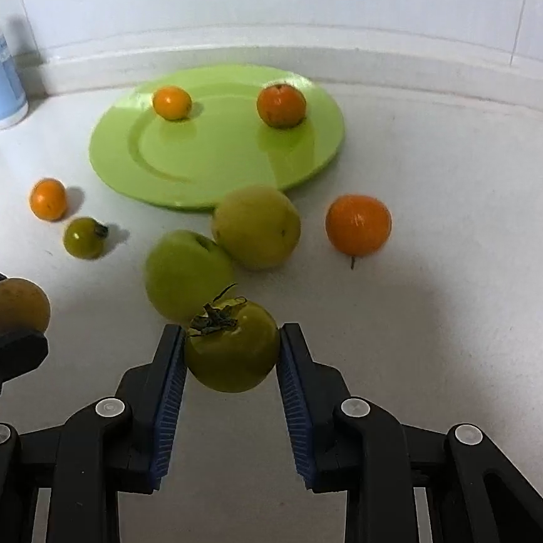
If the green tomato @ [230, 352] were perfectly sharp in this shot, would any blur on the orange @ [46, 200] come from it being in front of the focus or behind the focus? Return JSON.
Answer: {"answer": "behind the focus"}
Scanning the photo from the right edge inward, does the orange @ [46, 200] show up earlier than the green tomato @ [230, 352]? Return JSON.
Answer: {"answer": "no"}
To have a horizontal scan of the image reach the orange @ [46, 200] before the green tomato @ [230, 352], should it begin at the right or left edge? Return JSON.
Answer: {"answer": "left"}
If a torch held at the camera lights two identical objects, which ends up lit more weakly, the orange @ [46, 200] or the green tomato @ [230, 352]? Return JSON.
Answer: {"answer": "the orange"}
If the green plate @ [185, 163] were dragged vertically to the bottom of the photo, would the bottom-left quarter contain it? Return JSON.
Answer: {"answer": "yes"}
